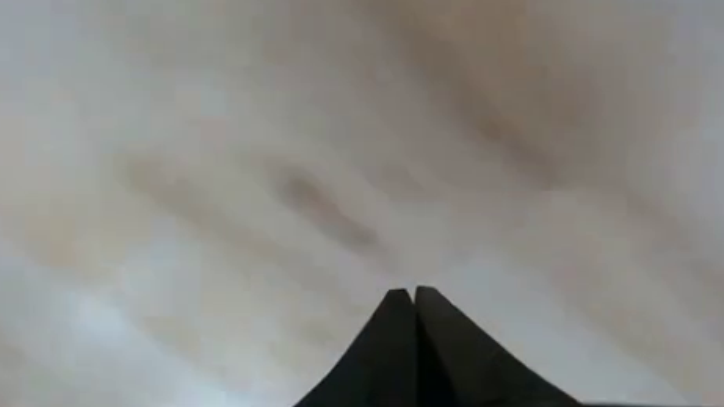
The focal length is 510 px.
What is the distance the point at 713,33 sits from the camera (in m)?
0.102

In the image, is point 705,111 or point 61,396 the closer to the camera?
point 705,111

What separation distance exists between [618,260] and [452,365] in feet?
0.260

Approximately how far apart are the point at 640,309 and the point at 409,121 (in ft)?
0.264

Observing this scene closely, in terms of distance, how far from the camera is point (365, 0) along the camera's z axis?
0.108 meters

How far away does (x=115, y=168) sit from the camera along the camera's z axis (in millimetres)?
135

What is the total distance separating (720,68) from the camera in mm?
104

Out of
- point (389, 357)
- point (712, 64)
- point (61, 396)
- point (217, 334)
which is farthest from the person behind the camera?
point (61, 396)

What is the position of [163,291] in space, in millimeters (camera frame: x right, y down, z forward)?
(-61, 27, 154)

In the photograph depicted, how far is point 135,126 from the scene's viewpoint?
0.128m

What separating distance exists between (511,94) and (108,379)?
165mm

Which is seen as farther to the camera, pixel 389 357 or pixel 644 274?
pixel 644 274

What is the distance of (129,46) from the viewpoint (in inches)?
4.67

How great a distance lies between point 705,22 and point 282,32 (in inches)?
3.39

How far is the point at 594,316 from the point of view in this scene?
13.7cm

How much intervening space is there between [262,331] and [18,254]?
8.0 centimetres

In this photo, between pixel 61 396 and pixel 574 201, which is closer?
pixel 574 201

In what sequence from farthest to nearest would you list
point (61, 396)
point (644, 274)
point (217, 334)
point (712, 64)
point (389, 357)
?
1. point (61, 396)
2. point (217, 334)
3. point (644, 274)
4. point (712, 64)
5. point (389, 357)

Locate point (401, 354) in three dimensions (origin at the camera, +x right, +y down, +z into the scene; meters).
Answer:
(0.006, 0.022, 0.073)

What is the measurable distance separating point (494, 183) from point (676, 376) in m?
0.082

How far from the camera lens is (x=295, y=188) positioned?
13.1cm

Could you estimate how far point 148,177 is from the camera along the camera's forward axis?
135 mm

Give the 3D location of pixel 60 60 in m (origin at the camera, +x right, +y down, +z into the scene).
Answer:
(-0.073, -0.035, 0.123)
